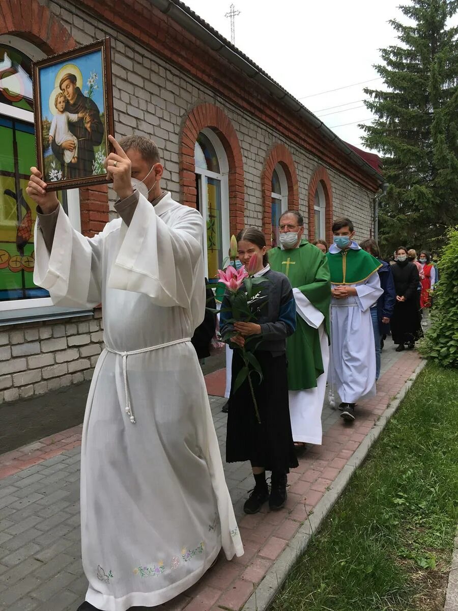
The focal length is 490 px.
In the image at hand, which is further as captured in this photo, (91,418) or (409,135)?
(409,135)

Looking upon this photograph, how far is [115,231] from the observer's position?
92.4 inches

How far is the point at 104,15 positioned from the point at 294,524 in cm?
538

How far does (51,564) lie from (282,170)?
9.27 metres

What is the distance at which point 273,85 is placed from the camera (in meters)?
8.74

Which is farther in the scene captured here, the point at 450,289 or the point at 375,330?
the point at 450,289

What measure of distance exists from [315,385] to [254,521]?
1.34 metres

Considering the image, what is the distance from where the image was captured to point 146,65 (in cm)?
616

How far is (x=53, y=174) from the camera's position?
81.1 inches

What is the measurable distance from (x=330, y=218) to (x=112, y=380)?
39.6 feet

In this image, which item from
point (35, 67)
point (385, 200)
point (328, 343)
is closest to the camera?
point (35, 67)

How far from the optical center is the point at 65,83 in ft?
6.58

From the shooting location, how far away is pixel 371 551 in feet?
9.05

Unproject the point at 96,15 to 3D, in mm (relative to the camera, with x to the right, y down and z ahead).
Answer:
(-1427, -3119, 5316)

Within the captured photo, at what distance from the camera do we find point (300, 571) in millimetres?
2658

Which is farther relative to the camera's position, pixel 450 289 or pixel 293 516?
pixel 450 289

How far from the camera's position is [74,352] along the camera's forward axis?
202 inches

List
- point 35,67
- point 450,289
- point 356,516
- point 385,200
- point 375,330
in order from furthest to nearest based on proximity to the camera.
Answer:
point 385,200
point 450,289
point 375,330
point 356,516
point 35,67

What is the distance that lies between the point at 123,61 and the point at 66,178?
447 cm

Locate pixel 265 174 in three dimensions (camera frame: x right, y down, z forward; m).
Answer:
(0.69, -2.46, 9.31)

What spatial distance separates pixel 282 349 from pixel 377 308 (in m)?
4.38

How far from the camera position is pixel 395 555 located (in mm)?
2852

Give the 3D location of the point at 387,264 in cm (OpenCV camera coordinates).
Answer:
(241, -63, 754)
